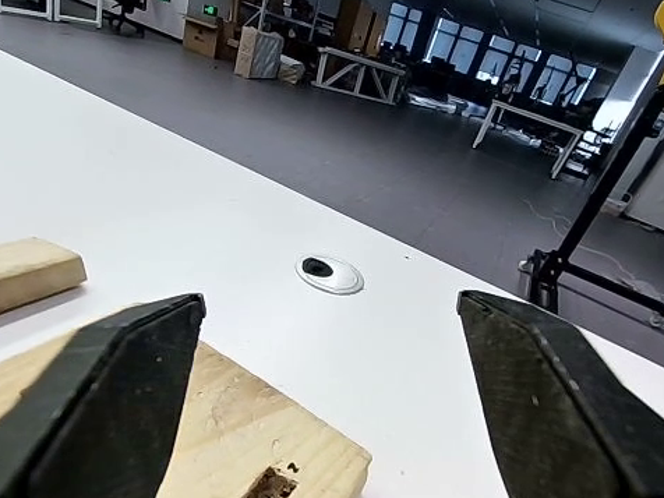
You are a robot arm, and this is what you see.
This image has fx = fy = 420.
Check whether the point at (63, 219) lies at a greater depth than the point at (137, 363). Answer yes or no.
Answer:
yes
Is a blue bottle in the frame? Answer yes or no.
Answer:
no
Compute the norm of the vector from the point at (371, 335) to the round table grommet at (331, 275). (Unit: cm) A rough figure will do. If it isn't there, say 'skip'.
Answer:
roughly 7 cm
